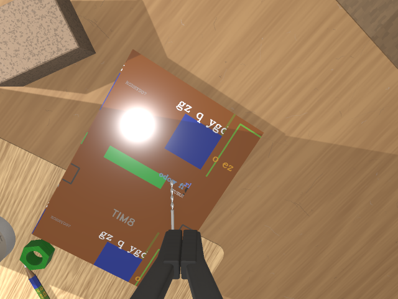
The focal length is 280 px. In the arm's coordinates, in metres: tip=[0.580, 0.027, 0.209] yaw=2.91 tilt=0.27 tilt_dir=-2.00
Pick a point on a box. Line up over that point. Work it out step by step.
Box: at (39, 40)
Going straight down, the gripper lands at: (185, 170)
Gap right in the image ≈ -0.110 m
Gap up in the image ≈ 0.111 m
Image right, in the arm's axes = (cos(yaw), sin(yaw)) = (cos(2.91), sin(2.91)) = (-0.973, 0.230)
Image up, in the arm's axes = (-sin(yaw), cos(yaw)) = (-0.230, -0.973)
Move = gap right × image right + gap up × image up = -0.110 × (-0.973, 0.230) + 0.111 × (-0.230, -0.973) = (0.082, -0.133) m
Target = tip + move = (0.580, 0.027) + (0.082, -0.133) = (0.662, -0.106) m
Length of the move = √(0.082² + (-0.133)²) = 0.156 m
Already lined up (within 0.02 m)? 0.156 ≥ 0.02, so no
